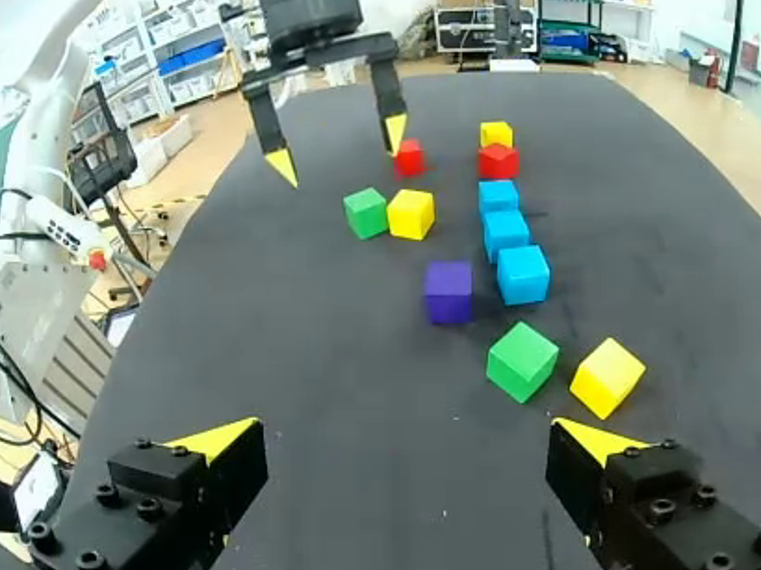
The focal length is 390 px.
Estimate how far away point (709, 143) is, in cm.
205.7
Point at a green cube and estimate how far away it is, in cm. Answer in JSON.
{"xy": [522, 361], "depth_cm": 21.1}
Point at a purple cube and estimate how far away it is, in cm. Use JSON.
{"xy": [448, 277], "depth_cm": 26.1}
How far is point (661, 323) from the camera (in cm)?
25.0
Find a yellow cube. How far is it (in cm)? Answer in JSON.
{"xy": [607, 374], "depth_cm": 19.6}
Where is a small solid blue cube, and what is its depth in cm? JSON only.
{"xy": [522, 273], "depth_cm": 25.9}
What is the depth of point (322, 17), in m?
0.200
